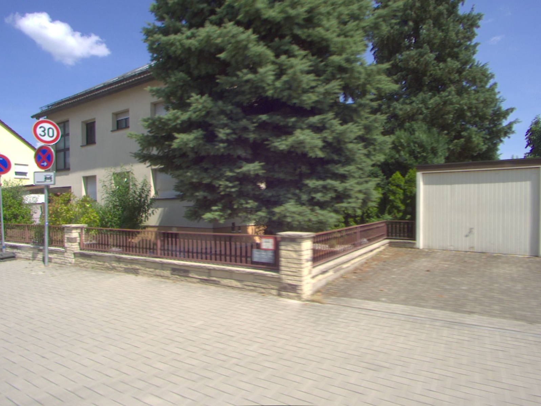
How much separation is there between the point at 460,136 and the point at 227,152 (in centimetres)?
1240

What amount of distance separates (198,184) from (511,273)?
654cm

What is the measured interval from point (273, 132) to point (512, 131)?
12257mm

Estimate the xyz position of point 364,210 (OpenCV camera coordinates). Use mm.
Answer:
(2289, 171, 8045)

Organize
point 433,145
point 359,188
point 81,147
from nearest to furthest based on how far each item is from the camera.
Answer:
point 359,188 → point 433,145 → point 81,147

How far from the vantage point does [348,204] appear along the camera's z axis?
7.08m

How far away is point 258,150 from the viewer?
7014 millimetres

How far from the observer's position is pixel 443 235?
9.24 meters

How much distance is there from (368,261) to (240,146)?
411cm

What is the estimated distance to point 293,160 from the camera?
692cm

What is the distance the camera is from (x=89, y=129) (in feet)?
58.5

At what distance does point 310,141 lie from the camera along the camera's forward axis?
6001 millimetres

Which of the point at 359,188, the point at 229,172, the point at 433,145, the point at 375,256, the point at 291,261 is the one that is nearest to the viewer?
the point at 291,261

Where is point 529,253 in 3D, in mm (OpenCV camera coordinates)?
(6466, 1211, 8146)

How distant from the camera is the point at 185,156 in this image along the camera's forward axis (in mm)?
7803

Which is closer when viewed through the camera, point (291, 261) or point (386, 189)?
point (291, 261)

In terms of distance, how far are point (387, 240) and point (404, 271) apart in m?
3.22

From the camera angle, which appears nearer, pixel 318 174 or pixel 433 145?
pixel 318 174

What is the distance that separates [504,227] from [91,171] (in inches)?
692

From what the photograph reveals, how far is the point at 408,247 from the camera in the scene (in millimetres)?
9667

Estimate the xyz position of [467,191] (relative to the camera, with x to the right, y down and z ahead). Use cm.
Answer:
(534, -30, 892)

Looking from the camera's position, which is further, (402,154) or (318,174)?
(402,154)

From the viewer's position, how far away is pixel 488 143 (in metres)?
13.3
